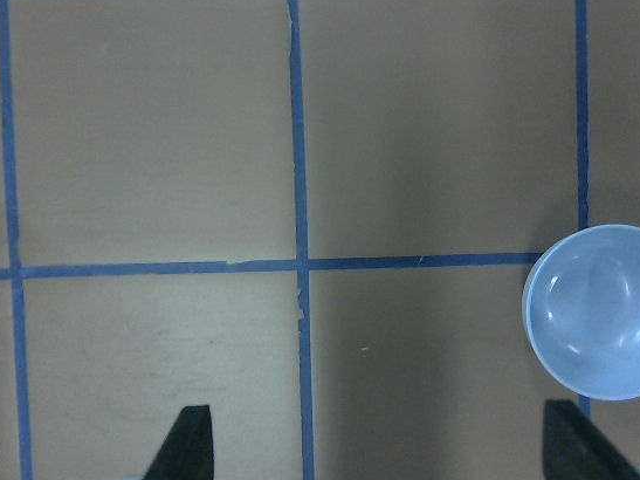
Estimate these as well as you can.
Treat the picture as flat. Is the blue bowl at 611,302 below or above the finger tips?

The blue bowl at 611,302 appears above the finger tips in the picture.

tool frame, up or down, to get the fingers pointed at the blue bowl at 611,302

Go down.

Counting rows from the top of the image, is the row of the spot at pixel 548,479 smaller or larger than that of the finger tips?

The row number is larger for the spot at pixel 548,479.

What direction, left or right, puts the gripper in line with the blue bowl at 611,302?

right

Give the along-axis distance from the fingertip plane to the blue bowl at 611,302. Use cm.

30 cm in the pointing direction.

